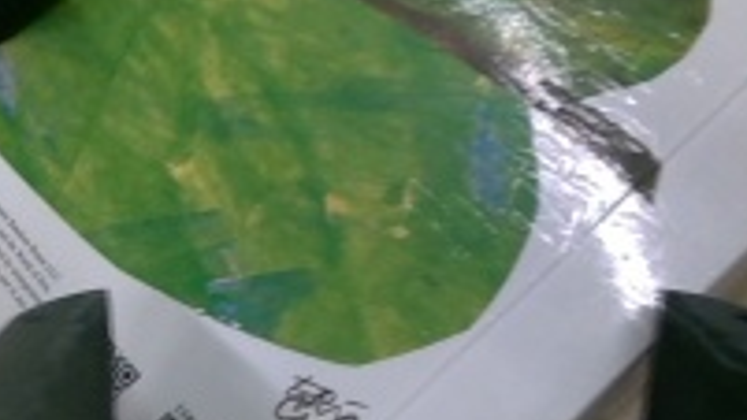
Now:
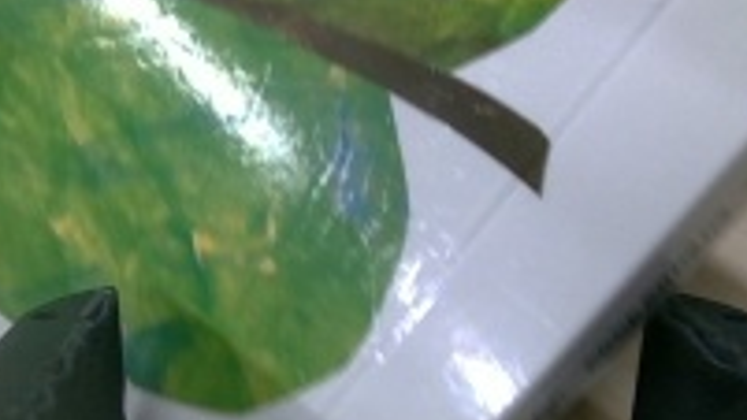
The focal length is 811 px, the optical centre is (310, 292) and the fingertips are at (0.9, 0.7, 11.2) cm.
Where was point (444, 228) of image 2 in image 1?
[566, 221]
